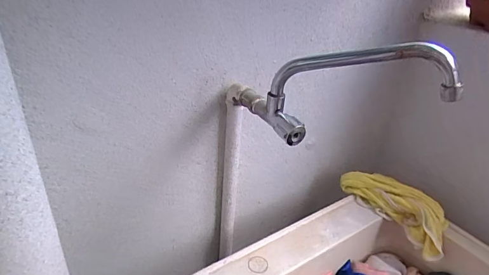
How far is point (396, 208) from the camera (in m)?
0.71
